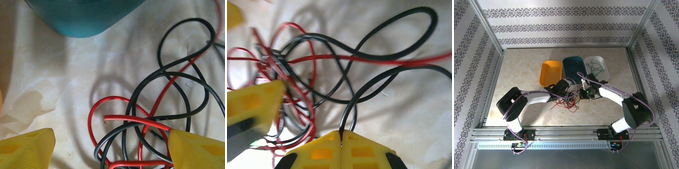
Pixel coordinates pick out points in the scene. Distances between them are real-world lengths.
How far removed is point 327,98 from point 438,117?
0.296ft

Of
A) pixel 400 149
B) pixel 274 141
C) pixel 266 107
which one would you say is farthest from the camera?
pixel 274 141

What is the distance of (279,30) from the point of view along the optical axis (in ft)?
0.477

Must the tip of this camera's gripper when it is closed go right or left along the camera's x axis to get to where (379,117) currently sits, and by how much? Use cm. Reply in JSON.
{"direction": "right", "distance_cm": 3.4}

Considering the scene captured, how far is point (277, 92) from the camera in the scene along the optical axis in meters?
0.097

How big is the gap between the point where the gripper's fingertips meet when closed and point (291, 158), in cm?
4.0

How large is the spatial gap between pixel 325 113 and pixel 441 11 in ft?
0.405

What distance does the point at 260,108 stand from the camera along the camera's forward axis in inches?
3.33

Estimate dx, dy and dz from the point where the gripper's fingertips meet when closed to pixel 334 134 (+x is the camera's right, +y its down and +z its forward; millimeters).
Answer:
(-4, -6, -10)

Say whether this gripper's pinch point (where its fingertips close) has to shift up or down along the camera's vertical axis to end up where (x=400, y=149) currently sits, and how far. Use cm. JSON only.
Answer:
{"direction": "down", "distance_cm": 2.0}

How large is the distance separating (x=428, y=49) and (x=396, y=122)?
0.061 m

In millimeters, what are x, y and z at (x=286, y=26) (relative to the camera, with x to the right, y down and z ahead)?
(-54, -61, 141)

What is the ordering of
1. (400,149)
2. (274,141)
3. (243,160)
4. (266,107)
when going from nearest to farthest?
(266,107) → (400,149) → (274,141) → (243,160)

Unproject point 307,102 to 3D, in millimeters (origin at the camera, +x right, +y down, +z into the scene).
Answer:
(-30, 16, 129)

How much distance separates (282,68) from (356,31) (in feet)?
0.220

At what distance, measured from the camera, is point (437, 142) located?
10.6cm

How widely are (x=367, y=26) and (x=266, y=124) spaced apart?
0.101 m

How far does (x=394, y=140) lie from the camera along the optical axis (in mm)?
119

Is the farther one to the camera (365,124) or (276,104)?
(365,124)

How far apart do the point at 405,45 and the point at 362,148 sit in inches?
3.08

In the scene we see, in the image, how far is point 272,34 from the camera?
0.496 ft

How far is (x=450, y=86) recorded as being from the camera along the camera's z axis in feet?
0.313

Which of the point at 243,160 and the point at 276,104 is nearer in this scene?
the point at 276,104

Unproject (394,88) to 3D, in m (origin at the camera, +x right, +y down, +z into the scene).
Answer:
(0.044, 0.002, 0.111)

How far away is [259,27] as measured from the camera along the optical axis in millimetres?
157

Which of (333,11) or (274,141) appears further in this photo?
(274,141)

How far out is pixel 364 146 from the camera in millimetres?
71
